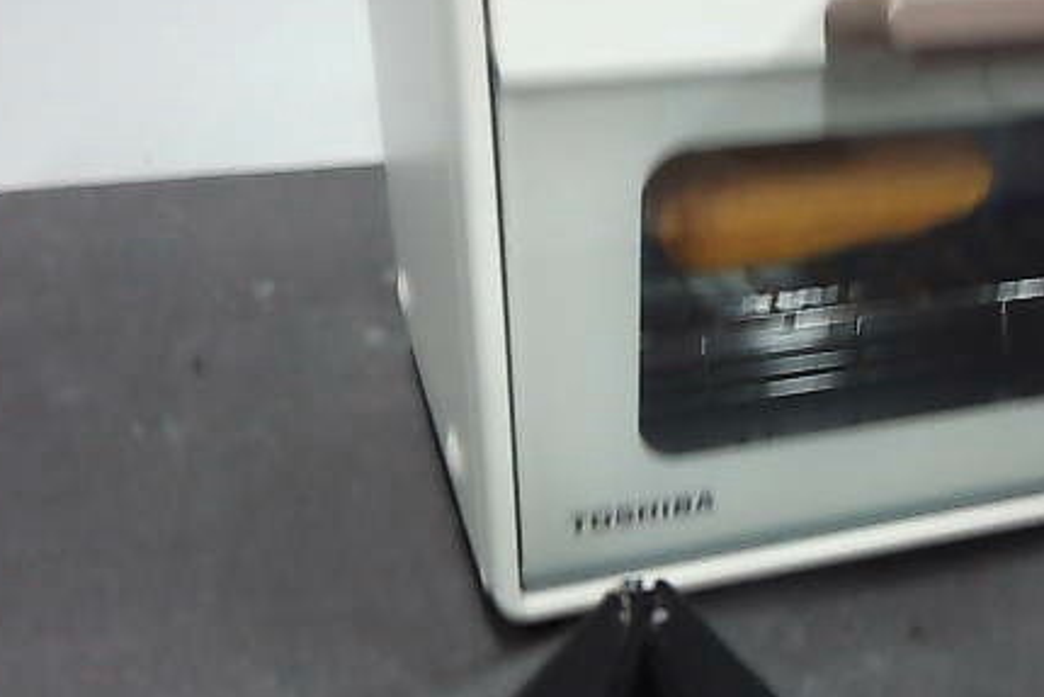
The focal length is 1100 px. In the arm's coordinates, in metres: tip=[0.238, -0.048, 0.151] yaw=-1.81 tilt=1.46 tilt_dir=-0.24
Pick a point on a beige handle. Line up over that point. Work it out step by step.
Beige handle: at (950, 15)
Going straight down, the gripper lands: below the image
Gap right in the image ≈ 0.063 m
Gap up in the image ≈ 0.145 m
Image right, in the arm's axes = (cos(yaw), sin(yaw)) = (cos(-1.81), sin(-1.81)) = (-0.237, -0.972)
Image up, in the arm's axes = (-sin(yaw), cos(yaw)) = (0.972, -0.237)
Move = gap right · image right + gap up · image up = 0.063 · (-0.237, -0.972) + 0.145 · (0.972, -0.237) = (0.126, -0.096) m
Target = tip + move = (0.238, -0.048) + (0.126, -0.096) = (0.364, -0.144) m
Distance to move = √(0.126² + (-0.096)²) = 0.158 m
Lined up before moving (within 0.02 m)? 0.158 ≥ 0.02, so no
